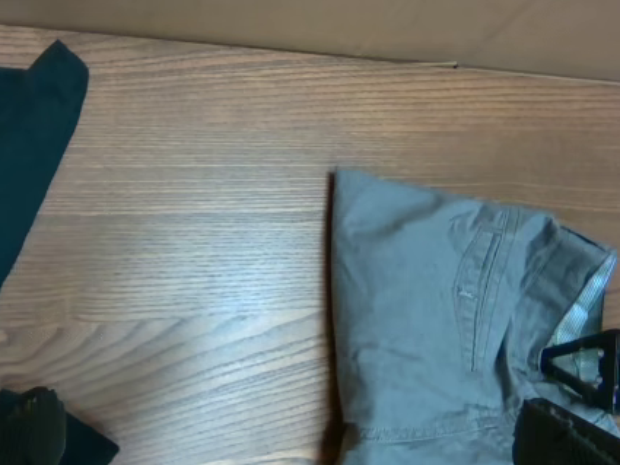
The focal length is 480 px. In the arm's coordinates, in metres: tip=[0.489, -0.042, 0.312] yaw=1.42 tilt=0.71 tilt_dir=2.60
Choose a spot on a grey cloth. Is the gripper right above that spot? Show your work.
Grey cloth: pixel (470, 282)
Where the gripper would land: (171, 356)
Error right in the picture: about 0.271 m
Error up in the picture: about 0.068 m
Picture right, in the arm's axes = (cos(yaw), sin(yaw)) = (cos(1.42), sin(1.42)) = (0.150, 0.989)
Picture up, in the arm's axes = (-sin(yaw), cos(yaw)) = (-0.989, 0.150)
Move = error right * picture right + error up * picture up = 0.271 * (0.150, 0.989) + 0.068 * (-0.989, 0.150) = (-0.027, 0.278) m
Target = tip + move = (0.489, -0.042) + (-0.027, 0.278) = (0.462, 0.236) m
Distance to move = sqrt((-0.027)^2 + 0.278^2) = 0.279 m
Lined up (within 0.02 m)? 0.279 >= 0.02, so no
